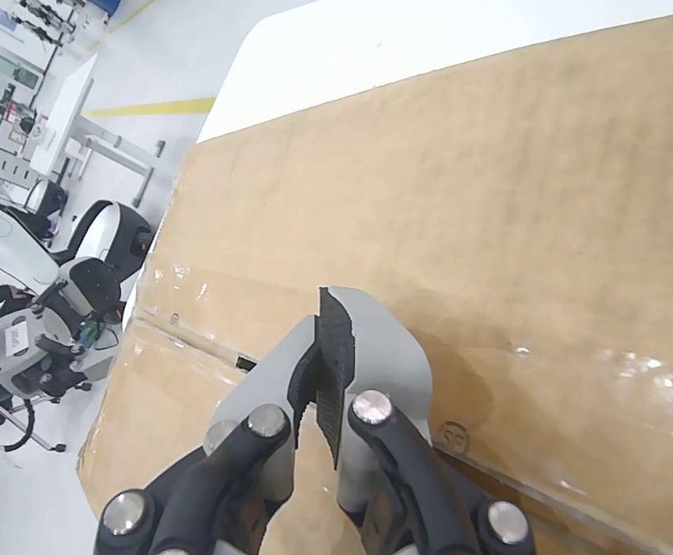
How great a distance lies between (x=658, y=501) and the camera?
62 mm

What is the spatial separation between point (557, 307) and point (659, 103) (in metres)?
0.049

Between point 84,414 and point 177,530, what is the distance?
272.3 cm

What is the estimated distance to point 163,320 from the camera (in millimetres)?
218

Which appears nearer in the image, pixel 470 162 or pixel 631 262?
pixel 631 262

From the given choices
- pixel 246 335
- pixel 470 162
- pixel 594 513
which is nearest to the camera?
pixel 594 513

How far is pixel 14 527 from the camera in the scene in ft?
7.533

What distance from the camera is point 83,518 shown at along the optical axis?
5.921 ft

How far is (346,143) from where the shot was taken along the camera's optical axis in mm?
153

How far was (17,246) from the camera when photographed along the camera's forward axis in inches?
69.03

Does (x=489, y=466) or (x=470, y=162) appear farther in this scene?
(x=470, y=162)

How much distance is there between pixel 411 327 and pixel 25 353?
0.325 m

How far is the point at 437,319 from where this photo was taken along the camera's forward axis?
104mm

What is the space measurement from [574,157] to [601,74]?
0.073 ft

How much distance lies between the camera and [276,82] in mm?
567

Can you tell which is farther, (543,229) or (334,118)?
(334,118)

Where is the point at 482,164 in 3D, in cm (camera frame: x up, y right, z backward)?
(3.1, 3.9, -11.0)

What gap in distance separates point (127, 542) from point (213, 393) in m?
0.106

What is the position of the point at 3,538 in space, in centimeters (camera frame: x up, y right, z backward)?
(-181.8, -234.9, -234.4)

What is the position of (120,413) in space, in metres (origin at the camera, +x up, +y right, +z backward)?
(-0.080, -0.129, -0.217)

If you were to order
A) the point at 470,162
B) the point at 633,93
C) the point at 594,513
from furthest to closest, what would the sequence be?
the point at 470,162 > the point at 633,93 > the point at 594,513

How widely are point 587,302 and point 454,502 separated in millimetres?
50

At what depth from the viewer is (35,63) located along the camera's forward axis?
215.09 inches
